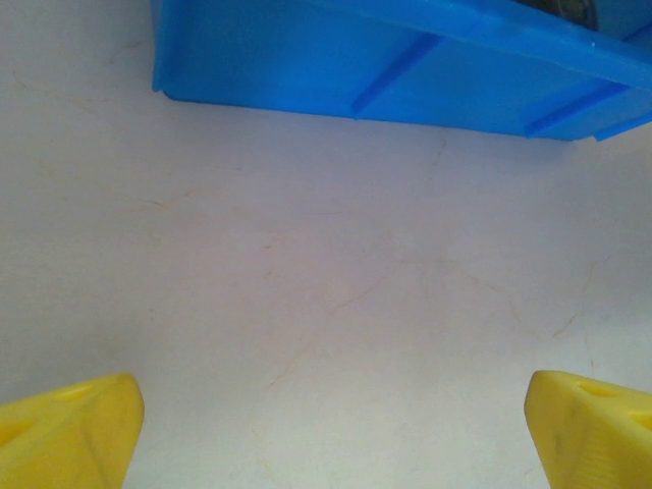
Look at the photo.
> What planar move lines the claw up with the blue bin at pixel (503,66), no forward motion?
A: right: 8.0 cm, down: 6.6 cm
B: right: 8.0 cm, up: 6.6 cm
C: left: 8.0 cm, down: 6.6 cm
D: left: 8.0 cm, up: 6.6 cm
B
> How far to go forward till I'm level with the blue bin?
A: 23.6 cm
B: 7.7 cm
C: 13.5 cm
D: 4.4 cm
C
